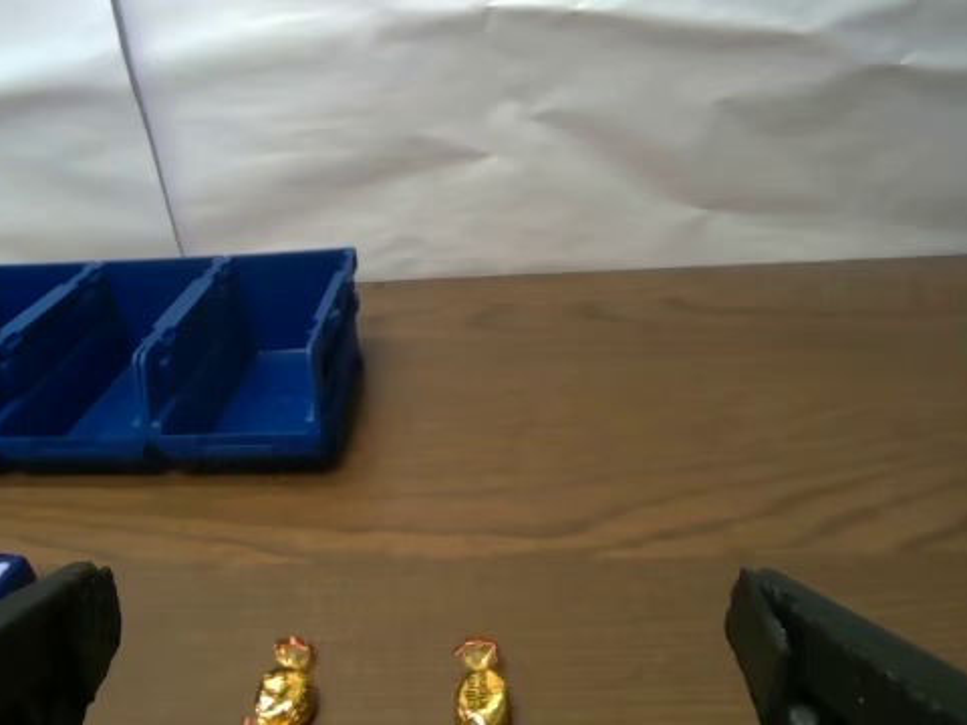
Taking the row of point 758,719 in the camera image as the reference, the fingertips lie above it.
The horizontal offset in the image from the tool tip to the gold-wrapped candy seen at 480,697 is 1.7 centimeters right.
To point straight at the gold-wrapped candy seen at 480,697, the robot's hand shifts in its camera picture down.
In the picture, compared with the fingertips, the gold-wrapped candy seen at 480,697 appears lower.
